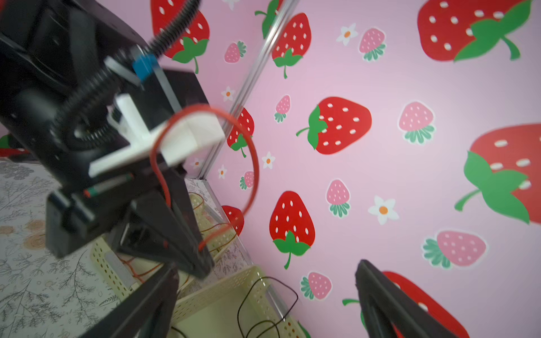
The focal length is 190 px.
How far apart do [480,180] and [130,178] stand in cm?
55.6

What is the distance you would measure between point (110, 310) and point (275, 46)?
0.870 m

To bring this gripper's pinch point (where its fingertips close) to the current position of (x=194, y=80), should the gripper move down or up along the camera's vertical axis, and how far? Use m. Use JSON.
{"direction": "up", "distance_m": 0.098}

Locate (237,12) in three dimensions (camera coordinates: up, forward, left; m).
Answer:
(0.486, 0.648, 0.102)

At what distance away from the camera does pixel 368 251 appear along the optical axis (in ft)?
1.528

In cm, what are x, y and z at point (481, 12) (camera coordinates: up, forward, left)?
(29.6, 39.5, -44.7)

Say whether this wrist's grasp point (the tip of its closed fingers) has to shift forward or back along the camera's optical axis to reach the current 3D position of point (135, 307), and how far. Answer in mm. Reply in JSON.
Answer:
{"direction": "back", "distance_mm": 27}

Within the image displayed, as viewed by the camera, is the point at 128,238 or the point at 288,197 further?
the point at 288,197

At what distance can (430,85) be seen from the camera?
0.433m

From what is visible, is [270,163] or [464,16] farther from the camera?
[270,163]

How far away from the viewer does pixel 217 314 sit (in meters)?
0.459

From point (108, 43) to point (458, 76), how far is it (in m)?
0.594

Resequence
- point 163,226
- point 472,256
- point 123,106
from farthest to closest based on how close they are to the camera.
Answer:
point 472,256 > point 163,226 > point 123,106

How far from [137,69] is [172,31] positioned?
0.040 metres

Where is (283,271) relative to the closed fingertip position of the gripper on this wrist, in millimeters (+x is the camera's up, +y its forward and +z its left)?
(-268, 507, -53)

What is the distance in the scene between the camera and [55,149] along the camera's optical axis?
0.135 meters

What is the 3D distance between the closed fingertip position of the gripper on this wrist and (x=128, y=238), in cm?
12.2

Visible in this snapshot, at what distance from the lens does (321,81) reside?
0.613 m

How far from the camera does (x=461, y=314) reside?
0.355 metres

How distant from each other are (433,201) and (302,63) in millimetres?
537

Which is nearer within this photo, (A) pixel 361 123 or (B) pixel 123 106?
(B) pixel 123 106

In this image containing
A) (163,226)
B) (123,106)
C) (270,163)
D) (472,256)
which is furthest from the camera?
(270,163)

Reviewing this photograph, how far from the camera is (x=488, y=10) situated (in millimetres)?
389

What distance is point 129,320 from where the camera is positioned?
0.063m

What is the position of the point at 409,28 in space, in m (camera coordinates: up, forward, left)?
(0.320, 0.476, -0.357)

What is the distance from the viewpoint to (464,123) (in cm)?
38.8

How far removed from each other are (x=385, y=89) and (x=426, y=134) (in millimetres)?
147
